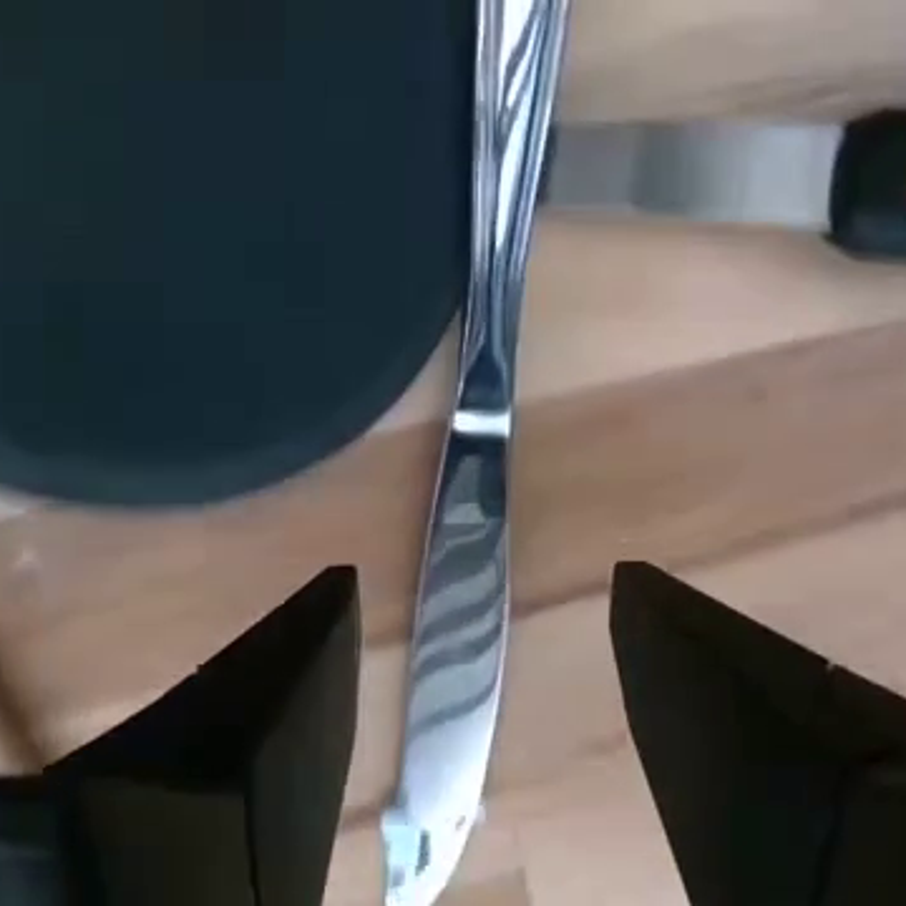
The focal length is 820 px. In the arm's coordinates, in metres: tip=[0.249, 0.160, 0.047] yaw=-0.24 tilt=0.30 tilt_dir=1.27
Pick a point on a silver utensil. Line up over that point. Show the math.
Silver utensil: at (469, 479)
Spot straight below the gripper: (467, 525)
Gap right in the picture ≈ 0.000 m
Gap up in the picture ≈ 0.009 m
Picture right, in the arm's axes = (cos(yaw), sin(yaw)) = (cos(-0.24), sin(-0.24)) = (0.971, -0.238)
Picture up, in the arm's axes = (-sin(yaw), cos(yaw)) = (0.238, 0.971)
Move = gap right × picture right + gap up × picture up = 0.000 × (0.971, -0.238) + 0.009 × (0.238, 0.971) = (0.002, 0.009) m
Target = tip + move = (0.249, 0.160) + (0.002, 0.009) = (0.251, 0.169) m
Distance to move = √(0.002² + 0.009²) = 0.009 m
Lined up to begin with (within 0.02 m)? 0.009 < 0.02, so yes
